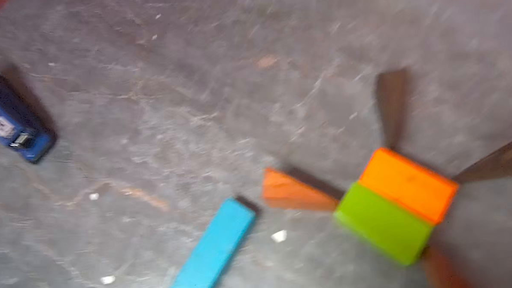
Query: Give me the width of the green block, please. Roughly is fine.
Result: Approximately 3 cm.
